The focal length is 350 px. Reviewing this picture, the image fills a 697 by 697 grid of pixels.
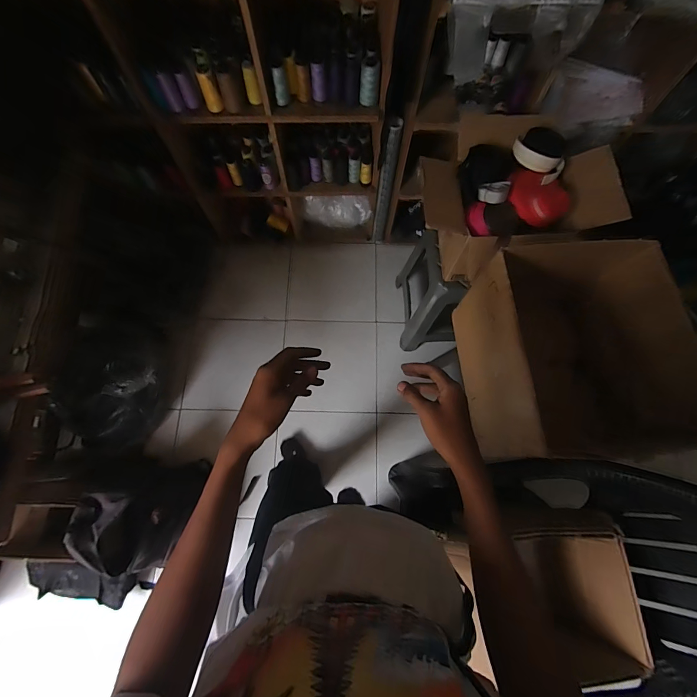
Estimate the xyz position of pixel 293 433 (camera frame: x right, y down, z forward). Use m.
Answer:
(-0.213, 0.330, 1.363)

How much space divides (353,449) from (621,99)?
139.1 centimetres

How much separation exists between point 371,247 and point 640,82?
1.003 m

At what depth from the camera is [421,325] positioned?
1.265 m

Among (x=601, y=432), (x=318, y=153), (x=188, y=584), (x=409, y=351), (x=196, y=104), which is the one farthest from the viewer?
(x=409, y=351)

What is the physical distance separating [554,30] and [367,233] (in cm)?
92.0

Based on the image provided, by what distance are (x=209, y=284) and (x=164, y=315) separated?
0.728ft

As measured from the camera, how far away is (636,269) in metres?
0.787

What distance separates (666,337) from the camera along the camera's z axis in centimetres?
74.6

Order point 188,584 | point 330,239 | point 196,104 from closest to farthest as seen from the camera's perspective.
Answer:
point 188,584 → point 196,104 → point 330,239

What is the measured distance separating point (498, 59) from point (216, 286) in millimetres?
1253

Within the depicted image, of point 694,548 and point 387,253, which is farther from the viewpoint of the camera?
point 387,253

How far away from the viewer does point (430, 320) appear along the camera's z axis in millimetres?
1248

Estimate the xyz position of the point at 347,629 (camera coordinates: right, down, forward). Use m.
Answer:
(-0.001, 0.247, 0.307)

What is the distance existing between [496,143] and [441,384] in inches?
29.65

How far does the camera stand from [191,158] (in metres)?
1.176

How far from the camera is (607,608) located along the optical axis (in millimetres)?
837

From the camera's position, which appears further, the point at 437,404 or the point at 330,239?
the point at 330,239

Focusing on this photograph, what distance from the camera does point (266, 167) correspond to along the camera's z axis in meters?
1.235

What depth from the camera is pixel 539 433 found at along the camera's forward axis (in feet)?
2.176

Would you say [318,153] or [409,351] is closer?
[318,153]

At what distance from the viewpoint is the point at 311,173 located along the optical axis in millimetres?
1282

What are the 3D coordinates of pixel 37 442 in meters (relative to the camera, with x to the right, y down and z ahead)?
(-0.667, 0.202, 0.748)
